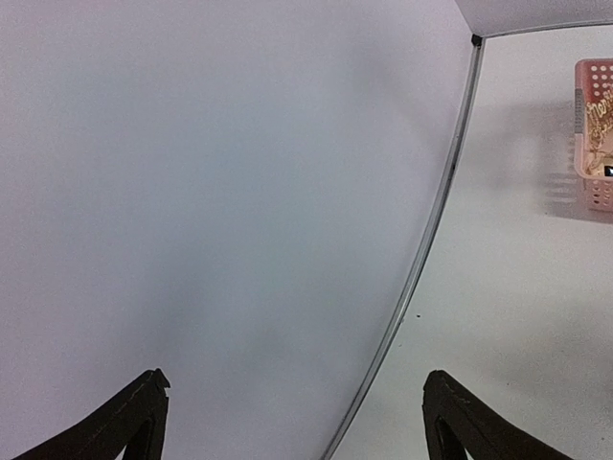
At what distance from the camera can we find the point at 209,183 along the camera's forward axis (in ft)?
0.900

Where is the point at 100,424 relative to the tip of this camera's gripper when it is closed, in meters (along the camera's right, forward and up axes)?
(-0.047, -0.036, 0.005)

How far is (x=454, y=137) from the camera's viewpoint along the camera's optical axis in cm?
53.1

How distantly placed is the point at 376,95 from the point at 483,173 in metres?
0.212

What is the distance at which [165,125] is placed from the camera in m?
0.244

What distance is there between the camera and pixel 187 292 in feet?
0.889

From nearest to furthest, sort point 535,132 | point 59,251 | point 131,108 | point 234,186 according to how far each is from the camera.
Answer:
point 59,251 < point 131,108 < point 234,186 < point 535,132

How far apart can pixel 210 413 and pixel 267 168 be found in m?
0.258

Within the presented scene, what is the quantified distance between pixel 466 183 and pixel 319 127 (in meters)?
0.273

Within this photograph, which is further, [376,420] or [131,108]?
[376,420]

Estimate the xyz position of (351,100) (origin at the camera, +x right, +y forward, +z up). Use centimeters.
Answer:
(6.4, 36.8, 14.9)

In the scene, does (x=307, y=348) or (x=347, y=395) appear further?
(x=347, y=395)

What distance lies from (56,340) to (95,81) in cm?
20.7

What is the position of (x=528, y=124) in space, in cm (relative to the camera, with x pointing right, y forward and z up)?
(37.3, 42.0, 16.2)

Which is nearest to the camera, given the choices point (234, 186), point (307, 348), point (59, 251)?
point (59, 251)

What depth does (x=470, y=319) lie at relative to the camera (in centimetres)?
36.3

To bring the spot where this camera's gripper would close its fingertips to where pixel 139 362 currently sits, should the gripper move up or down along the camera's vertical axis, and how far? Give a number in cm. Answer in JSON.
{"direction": "down", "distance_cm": 6.9}

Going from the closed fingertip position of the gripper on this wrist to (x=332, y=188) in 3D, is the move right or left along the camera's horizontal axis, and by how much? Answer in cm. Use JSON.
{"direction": "right", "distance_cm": 4.0}

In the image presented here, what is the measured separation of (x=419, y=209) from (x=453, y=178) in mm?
84

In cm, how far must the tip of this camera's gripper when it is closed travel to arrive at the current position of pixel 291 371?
28.6

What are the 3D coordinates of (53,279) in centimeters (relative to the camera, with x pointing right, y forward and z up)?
(-18.7, 19.9, -4.2)

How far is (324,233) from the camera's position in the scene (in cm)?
36.2

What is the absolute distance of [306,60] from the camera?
32.2 centimetres

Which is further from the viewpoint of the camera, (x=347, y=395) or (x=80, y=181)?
(x=347, y=395)

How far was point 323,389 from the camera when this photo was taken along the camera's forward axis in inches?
15.35

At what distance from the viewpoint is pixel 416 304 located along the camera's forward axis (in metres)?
0.431

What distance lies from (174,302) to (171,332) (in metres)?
0.028
